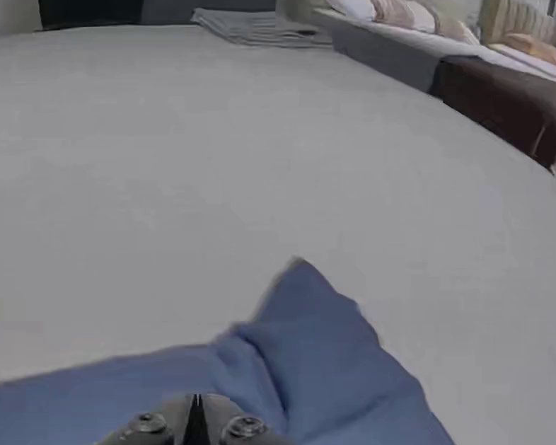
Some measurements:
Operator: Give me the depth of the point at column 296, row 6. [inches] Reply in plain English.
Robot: Around 105.9 inches.
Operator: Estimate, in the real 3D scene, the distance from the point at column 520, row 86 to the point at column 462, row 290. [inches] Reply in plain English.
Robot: Looks like 62.1 inches.
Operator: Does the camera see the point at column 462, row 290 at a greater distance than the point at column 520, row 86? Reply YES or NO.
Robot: NO
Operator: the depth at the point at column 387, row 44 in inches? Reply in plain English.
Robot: 79.6 inches, roughly.
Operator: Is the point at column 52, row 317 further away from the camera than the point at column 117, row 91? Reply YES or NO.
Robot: NO
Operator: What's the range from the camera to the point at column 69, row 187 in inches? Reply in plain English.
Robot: The depth is 12.0 inches.
